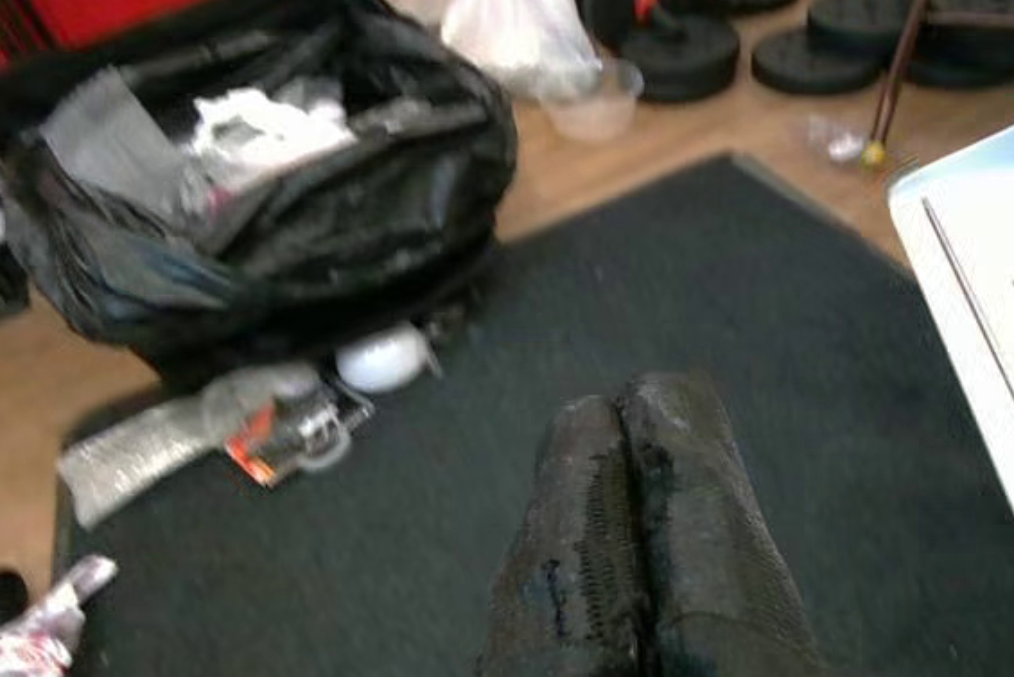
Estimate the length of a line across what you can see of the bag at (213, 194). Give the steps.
Physical size: about 49.9 cm
Opposite edges: (18, 266), (502, 90)
Apparent size = sqrt((502 - 18)^2 + (266 - 90)^2) = 515 px
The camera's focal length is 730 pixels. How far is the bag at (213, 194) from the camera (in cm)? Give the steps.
Distance from the camera = focal length * physical size / apparent size = 730 * 49.9 / 515 = 70.7 cm
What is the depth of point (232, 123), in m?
0.852
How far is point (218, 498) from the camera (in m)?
0.722
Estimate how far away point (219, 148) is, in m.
0.846
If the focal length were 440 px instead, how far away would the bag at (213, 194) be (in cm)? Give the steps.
Distance from the camera = focal length * physical size / apparent size = 440 * 49.9 / 515 = 42.6 cm
